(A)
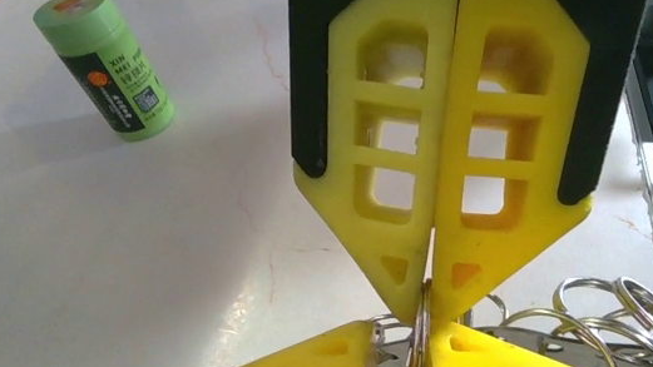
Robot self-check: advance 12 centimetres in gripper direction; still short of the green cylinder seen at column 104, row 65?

Yep.

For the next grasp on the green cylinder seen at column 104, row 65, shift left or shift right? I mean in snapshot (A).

Left.

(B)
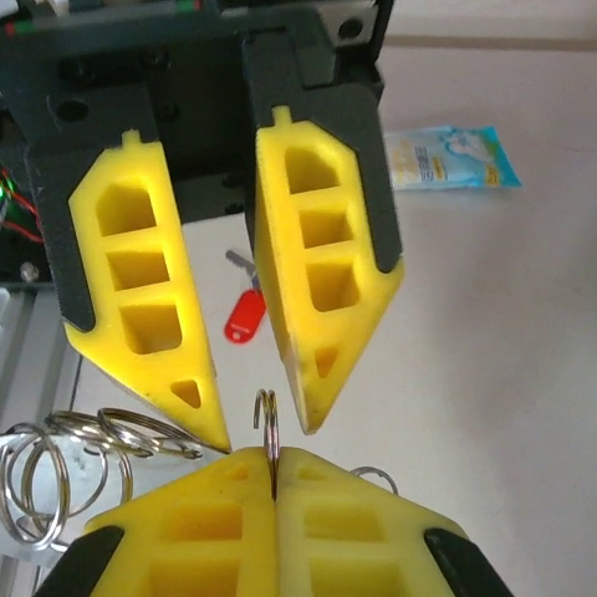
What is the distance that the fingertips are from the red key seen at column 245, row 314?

About 26.1 centimetres.

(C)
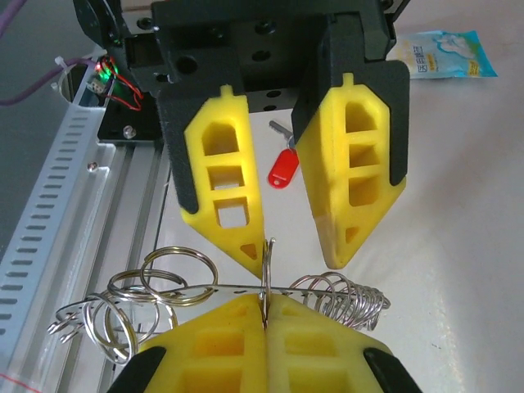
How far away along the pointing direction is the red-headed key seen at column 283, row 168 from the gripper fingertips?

About 22.7 centimetres.

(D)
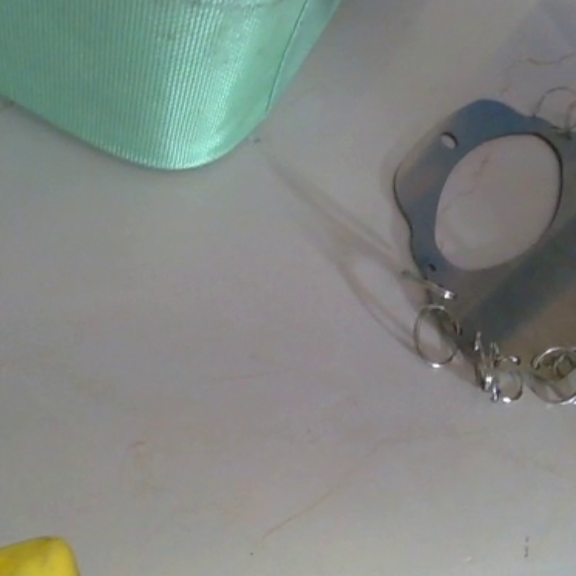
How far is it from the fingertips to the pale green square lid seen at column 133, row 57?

About 14.5 centimetres.

